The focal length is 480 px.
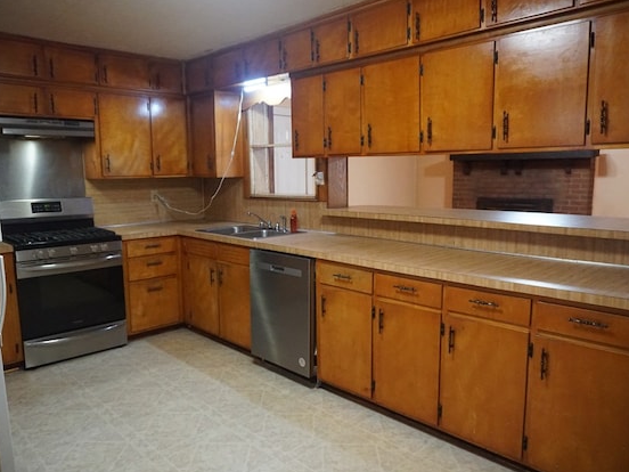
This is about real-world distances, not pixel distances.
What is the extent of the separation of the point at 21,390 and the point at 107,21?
8.61ft

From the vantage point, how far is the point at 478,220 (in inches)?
113

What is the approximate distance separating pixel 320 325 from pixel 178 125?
2.66 m

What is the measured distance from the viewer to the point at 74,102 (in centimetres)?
403

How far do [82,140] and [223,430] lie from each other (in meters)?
2.97

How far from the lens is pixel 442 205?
278 inches

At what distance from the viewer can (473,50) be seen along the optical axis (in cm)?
268

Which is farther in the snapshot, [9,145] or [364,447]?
[9,145]

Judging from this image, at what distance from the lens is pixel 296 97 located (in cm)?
368

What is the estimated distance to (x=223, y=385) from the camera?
3.32m

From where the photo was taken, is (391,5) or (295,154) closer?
(391,5)

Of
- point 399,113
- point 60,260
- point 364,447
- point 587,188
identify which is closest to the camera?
point 364,447

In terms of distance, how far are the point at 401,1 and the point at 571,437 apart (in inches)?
97.9

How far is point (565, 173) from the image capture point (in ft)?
18.7

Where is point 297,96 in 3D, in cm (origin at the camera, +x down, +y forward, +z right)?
(-106, 367, -13)

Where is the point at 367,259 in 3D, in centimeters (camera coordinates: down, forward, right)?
(14, 283, 31)

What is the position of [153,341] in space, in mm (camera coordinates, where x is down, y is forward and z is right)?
(929, 4219, -1421)

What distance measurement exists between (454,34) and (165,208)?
11.1ft

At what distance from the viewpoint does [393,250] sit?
10.2 ft

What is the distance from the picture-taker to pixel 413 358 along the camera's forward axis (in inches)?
105

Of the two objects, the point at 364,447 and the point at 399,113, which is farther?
the point at 399,113

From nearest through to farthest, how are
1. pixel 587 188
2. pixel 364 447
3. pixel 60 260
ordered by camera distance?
pixel 364 447 < pixel 60 260 < pixel 587 188

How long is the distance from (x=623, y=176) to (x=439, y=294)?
4.31 metres
